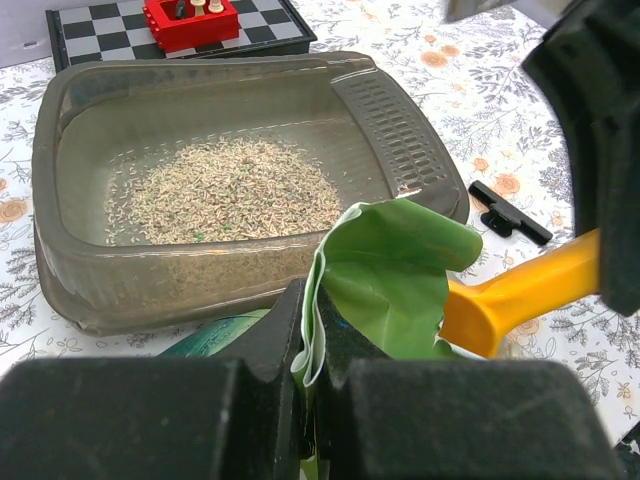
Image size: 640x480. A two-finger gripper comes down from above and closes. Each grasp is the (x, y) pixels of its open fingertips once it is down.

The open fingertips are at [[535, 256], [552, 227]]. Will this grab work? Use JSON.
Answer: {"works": false, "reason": "off_balance"}

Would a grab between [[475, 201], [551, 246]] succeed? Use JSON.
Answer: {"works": true}

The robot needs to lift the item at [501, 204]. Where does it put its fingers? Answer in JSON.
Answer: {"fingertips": [[491, 229], [516, 204]]}

